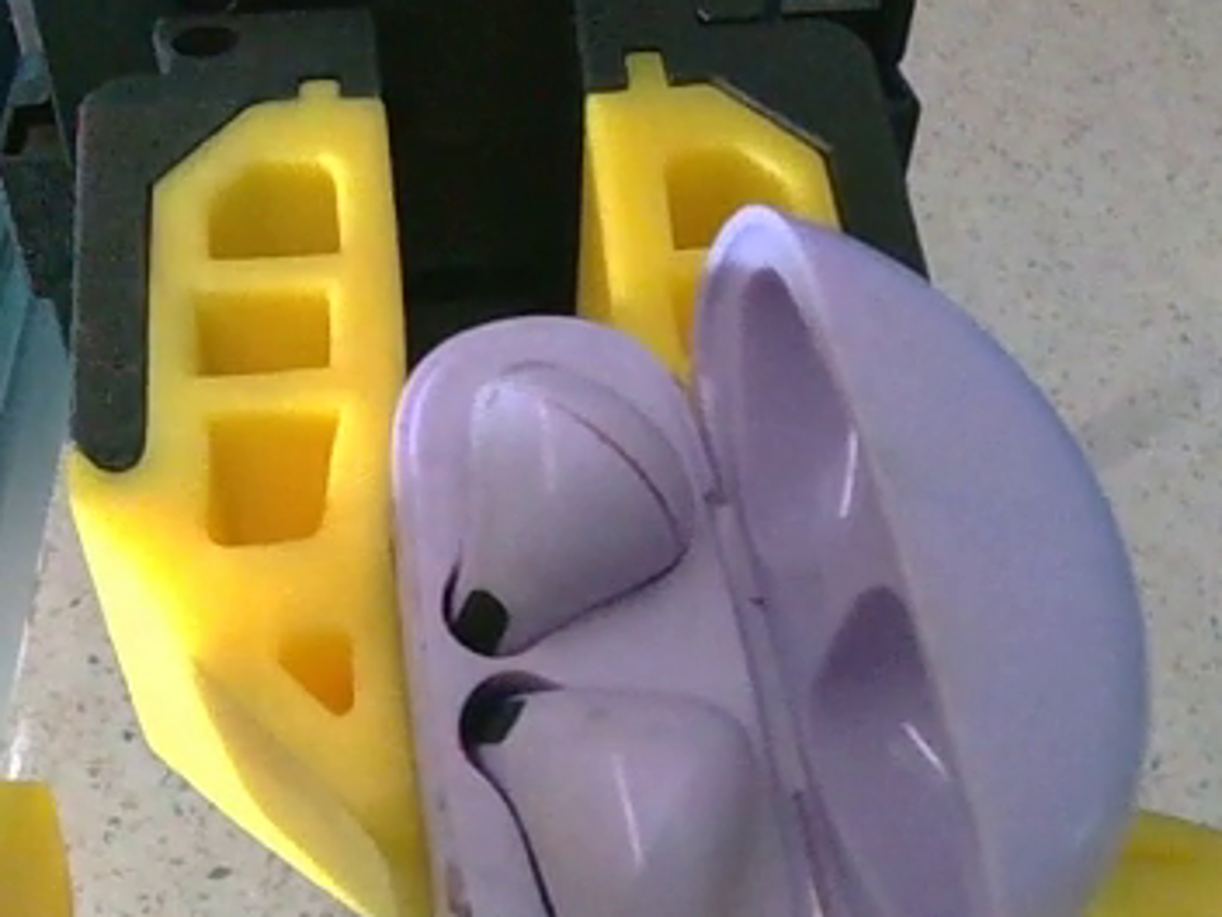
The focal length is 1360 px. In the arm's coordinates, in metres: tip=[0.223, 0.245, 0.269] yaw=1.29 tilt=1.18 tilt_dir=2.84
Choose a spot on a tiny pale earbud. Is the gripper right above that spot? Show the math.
Tiny pale earbud: pixel (584, 494)
Spot straight below the gripper: (497, 849)
Gap right in the picture: about 0.005 m
Gap up in the picture: about 0.013 m
Picture right, in the arm's axes = (cos(yaw), sin(yaw)) = (cos(1.29), sin(1.29)) = (0.277, 0.961)
Picture up, in the arm's axes = (-sin(yaw), cos(yaw)) = (-0.961, 0.277)
Move = gap right * picture right + gap up * picture up = 0.005 * (0.277, 0.961) + 0.013 * (-0.961, 0.277) = (-0.011, 0.008) m
Target = tip + move = (0.223, 0.245) + (-0.011, 0.008) = (0.212, 0.253) m
Length of the move = sqrt((-0.011)^2 + 0.008^2) = 0.014 m
Lined up (within 0.02 m)? 0.014 < 0.02, so yes
